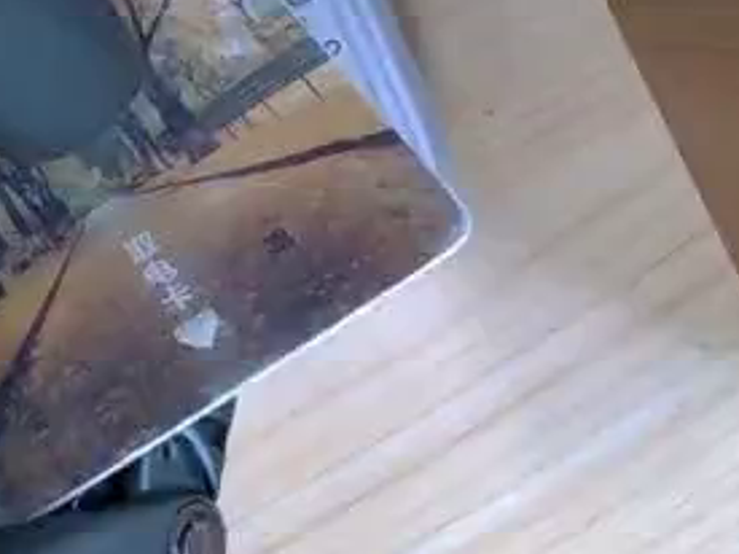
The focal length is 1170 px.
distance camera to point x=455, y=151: 20.4 centimeters
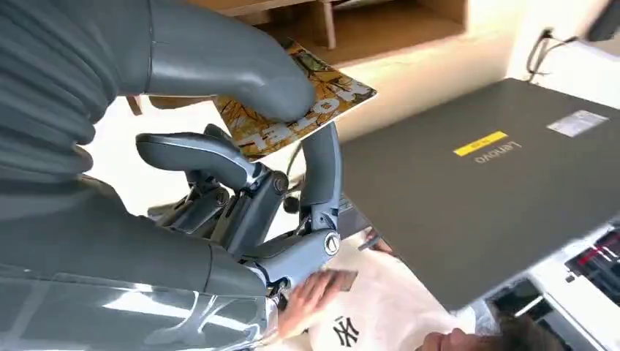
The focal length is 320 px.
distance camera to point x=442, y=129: 42.5 centimeters
